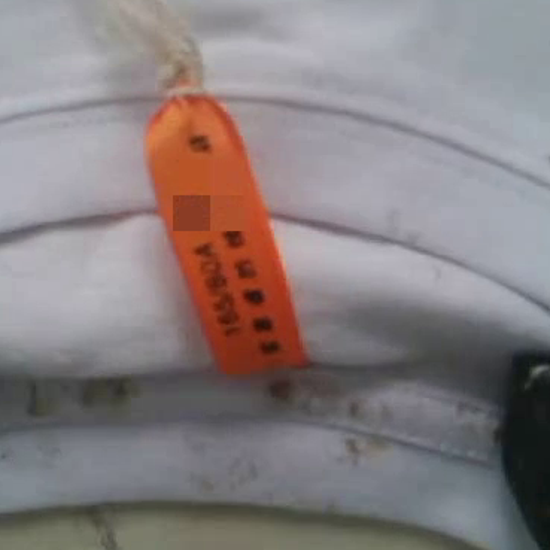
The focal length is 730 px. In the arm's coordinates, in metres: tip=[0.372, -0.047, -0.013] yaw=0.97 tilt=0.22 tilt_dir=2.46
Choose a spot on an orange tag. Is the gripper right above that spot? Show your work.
Orange tag: pixel (212, 206)
Going straight down, the gripper lands at: (234, 417)
Error right in the picture: about -0.004 m
Error up in the picture: about 0.036 m
Picture right, in the arm's axes = (cos(yaw), sin(yaw)) = (cos(0.97), sin(0.97)) = (0.565, 0.825)
Picture up, in the arm's axes = (-sin(yaw), cos(yaw)) = (-0.825, 0.565)
Move = error right * picture right + error up * picture up = -0.004 * (0.565, 0.825) + 0.036 * (-0.825, 0.565) = (-0.032, 0.017) m
Target = tip + move = (0.372, -0.047) + (-0.032, 0.017) = (0.340, -0.030) m
Distance to move = sqrt((-0.032)^2 + 0.017^2) = 0.036 m
Lined up (within 0.02 m)? 0.036 >= 0.02, so no
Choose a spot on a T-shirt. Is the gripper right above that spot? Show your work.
T-shirt: pixel (459, 82)
Going straight down, the gripper lands at: (234, 417)
Error right in the picture: about 0.034 m
Error up in the picture: about 0.053 m
Picture right, in the arm's axes = (cos(yaw), sin(yaw)) = (cos(0.97), sin(0.97)) = (0.565, 0.825)
Picture up, in the arm's axes = (-sin(yaw), cos(yaw)) = (-0.825, 0.565)
Move = error right * picture right + error up * picture up = 0.034 * (0.565, 0.825) + 0.053 * (-0.825, 0.565) = (-0.025, 0.058) m
Target = tip + move = (0.372, -0.047) + (-0.025, 0.058) = (0.347, 0.011) m
Distance to move = sqrt((-0.025)^2 + 0.058^2) = 0.063 m
Lined up (within 0.02 m)? 0.063 >= 0.02, so no
